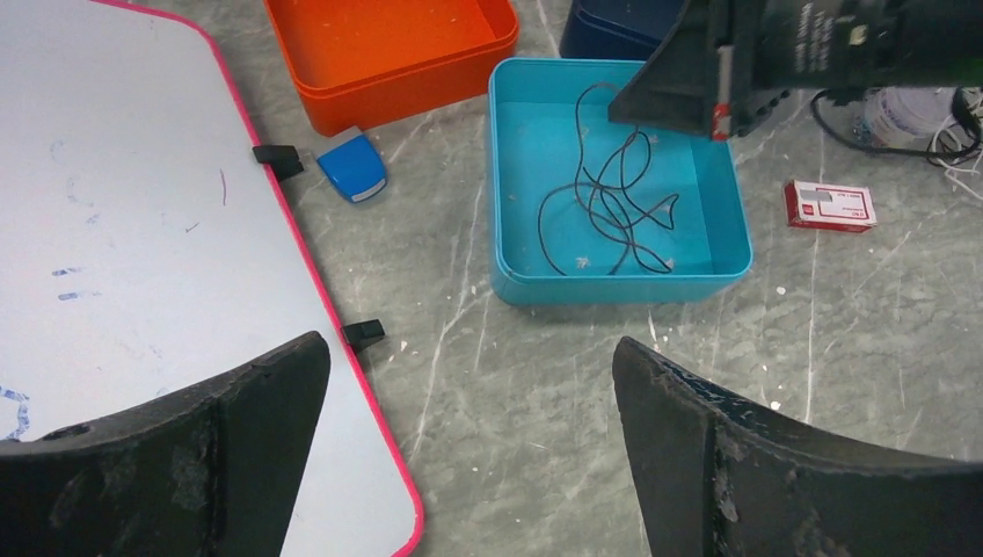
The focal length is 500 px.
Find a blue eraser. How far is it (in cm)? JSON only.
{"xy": [352, 167], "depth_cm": 38.8}
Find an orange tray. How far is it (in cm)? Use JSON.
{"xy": [363, 86], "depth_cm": 37.5}
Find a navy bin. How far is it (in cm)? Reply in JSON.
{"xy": [616, 29], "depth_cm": 40.8}
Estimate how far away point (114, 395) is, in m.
0.240
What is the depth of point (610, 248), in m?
0.406
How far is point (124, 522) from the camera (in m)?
0.066
